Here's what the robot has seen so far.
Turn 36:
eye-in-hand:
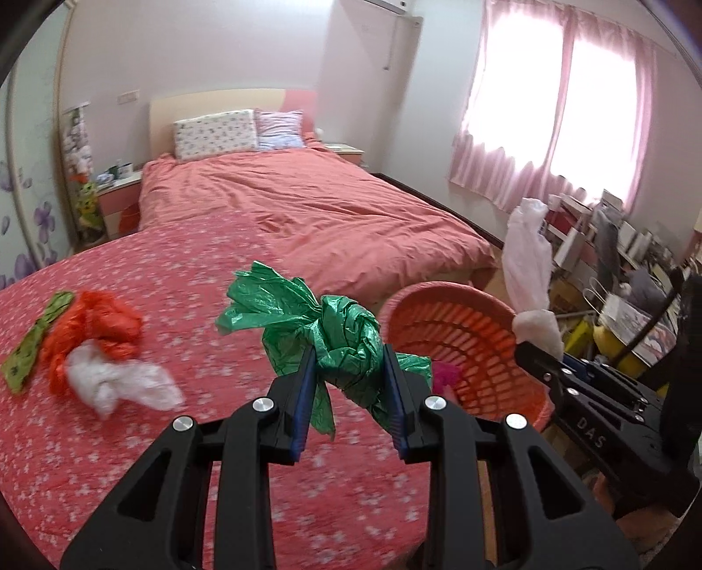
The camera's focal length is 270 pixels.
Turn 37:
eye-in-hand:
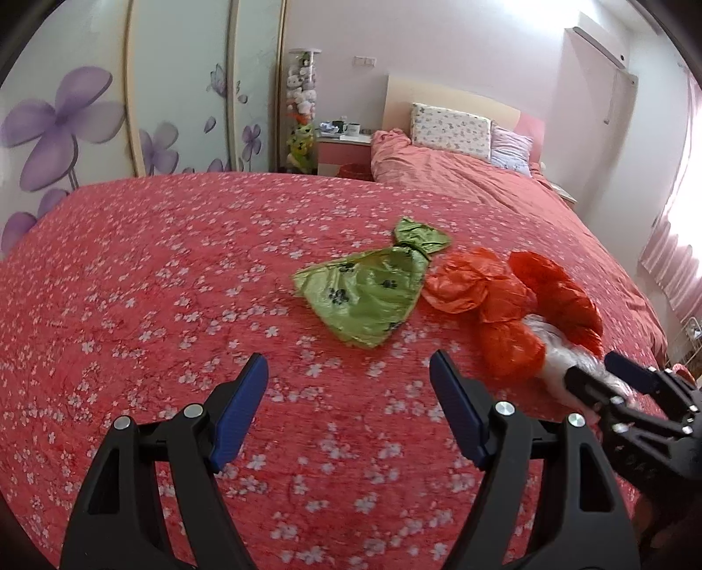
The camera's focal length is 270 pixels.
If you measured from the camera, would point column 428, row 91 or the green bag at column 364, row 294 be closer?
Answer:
Pretty sure it's the green bag at column 364, row 294.
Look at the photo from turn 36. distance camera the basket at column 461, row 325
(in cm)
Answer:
44.7 cm from the camera.
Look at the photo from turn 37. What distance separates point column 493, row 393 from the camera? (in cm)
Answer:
It's 16.6 cm away.
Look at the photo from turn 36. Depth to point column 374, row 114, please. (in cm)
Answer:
I'd say 261.7 cm.
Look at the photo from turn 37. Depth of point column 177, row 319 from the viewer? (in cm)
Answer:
18.2 cm from the camera.
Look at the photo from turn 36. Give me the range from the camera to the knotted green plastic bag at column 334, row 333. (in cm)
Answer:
The knotted green plastic bag at column 334, row 333 sits about 12.3 cm away.
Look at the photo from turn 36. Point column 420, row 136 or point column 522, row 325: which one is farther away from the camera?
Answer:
point column 420, row 136
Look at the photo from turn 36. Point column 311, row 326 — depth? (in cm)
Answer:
Somewhere near 12.7 cm.
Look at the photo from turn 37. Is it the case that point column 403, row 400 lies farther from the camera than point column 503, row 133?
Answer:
No
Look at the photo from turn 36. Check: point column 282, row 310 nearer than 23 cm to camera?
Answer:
Yes
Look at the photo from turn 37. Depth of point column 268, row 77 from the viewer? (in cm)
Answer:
Depth: 151.0 cm.
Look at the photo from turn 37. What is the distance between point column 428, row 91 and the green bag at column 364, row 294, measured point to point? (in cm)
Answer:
~220.4 cm
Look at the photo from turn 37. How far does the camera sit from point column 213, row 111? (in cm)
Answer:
The camera is 105.7 cm from point column 213, row 111.
